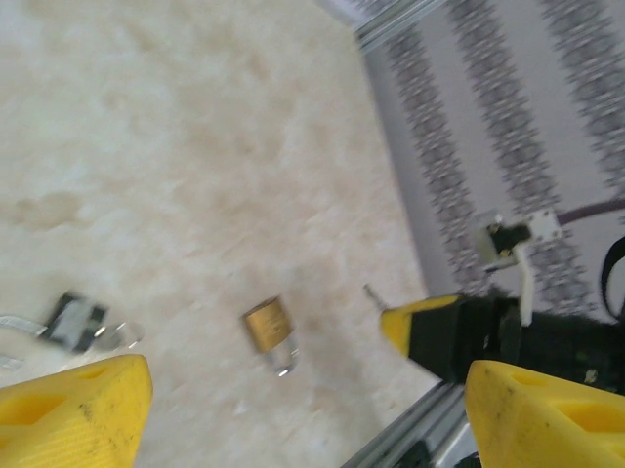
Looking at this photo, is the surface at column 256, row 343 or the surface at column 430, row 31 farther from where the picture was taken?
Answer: the surface at column 430, row 31
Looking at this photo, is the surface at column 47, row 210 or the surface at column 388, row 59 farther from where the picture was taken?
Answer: the surface at column 388, row 59
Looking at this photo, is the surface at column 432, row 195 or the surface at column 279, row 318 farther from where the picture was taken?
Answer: the surface at column 432, row 195
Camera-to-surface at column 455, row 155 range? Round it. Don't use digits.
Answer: seventy-three centimetres
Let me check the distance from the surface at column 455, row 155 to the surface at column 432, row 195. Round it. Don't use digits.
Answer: nine centimetres
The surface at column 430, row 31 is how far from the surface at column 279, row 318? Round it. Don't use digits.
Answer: sixty-seven centimetres
